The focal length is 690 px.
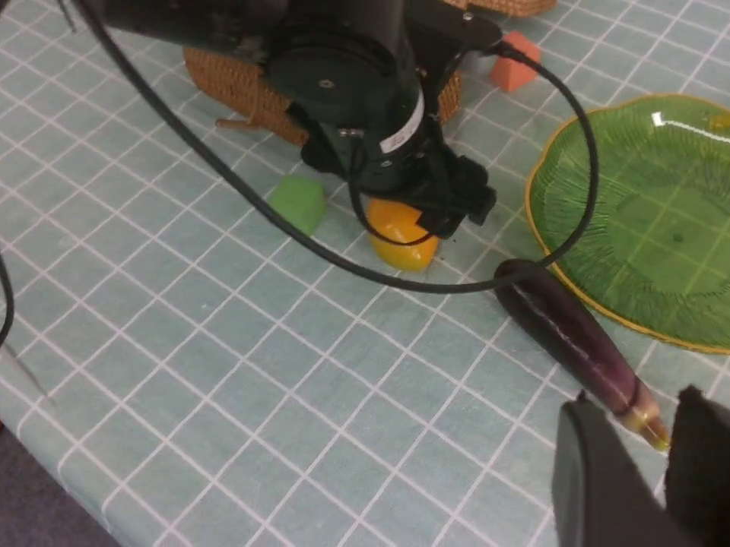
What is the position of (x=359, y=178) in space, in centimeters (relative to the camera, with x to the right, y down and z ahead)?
(-0.3, -5.4, 39.1)

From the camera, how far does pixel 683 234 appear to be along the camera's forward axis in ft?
1.874

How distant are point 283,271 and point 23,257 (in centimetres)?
22.6

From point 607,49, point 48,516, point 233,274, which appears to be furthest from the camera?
point 48,516

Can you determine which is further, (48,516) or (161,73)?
(48,516)

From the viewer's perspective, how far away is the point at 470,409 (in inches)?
19.43

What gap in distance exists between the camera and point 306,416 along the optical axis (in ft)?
1.632

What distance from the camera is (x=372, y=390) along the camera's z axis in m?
0.507

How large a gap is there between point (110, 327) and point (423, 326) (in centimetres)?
24.8

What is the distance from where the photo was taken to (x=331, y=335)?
1.754 feet

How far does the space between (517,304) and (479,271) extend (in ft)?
0.203

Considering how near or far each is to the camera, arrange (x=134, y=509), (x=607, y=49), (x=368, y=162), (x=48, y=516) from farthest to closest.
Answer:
(x=48, y=516)
(x=607, y=49)
(x=134, y=509)
(x=368, y=162)

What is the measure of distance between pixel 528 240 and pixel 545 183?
1.96 inches

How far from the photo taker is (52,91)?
72.4 centimetres

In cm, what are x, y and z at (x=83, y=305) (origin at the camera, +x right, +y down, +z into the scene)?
(-22.9, 2.6, 56.2)

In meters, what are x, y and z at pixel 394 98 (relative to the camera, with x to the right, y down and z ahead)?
(0.013, -0.079, 0.313)

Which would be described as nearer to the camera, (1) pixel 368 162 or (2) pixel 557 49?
(1) pixel 368 162

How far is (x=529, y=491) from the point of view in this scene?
0.459 metres

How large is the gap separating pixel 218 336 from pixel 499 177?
282 mm

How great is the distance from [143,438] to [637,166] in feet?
1.532

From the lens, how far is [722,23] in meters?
0.726

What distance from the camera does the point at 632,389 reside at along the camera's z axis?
18.27 inches

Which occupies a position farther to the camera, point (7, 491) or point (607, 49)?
point (7, 491)
